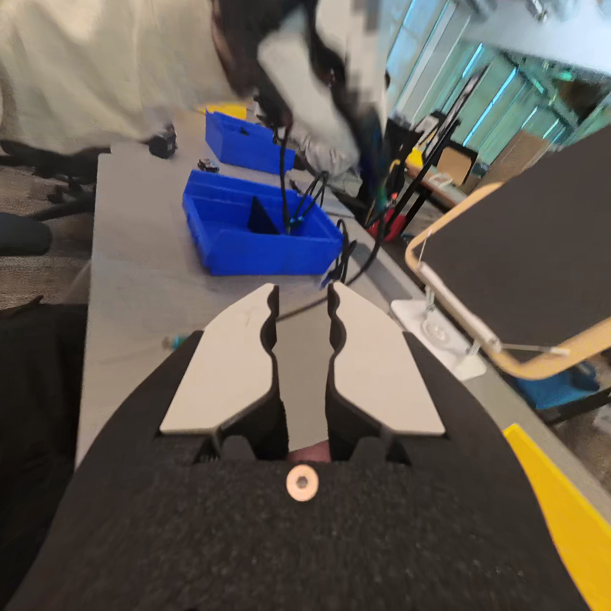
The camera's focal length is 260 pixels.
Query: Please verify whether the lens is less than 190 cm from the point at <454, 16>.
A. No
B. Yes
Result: A
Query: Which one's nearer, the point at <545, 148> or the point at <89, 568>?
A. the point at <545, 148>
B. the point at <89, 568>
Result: B
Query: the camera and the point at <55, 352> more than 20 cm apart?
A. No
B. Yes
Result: B
